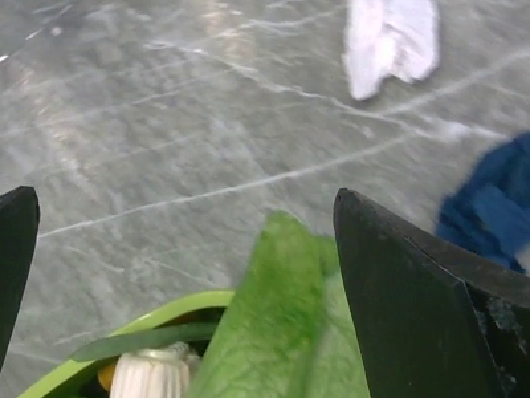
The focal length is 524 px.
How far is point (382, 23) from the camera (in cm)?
33.8
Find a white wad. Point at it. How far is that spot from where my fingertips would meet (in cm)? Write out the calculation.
Where the fingertips would meet: pixel (183, 204), depth: about 14.9 cm
White wad: pixel (391, 36), depth: about 33.7 cm
Ahead = object depth - fingertip depth = 33.7 - 14.9 = 18.8 cm
Right of the fingertips: about 12.8 cm
Down from the fingertips: about -8.5 cm
Total distance = sqrt(ahead^2 + right^2 + down^2) = sqrt(18.8^2 + 12.8^2 + (-8.5)^2) = 24.3 cm
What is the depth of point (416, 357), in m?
0.09
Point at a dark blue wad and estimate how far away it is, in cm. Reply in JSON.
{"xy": [508, 195], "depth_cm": 31.9}
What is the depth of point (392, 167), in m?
0.35
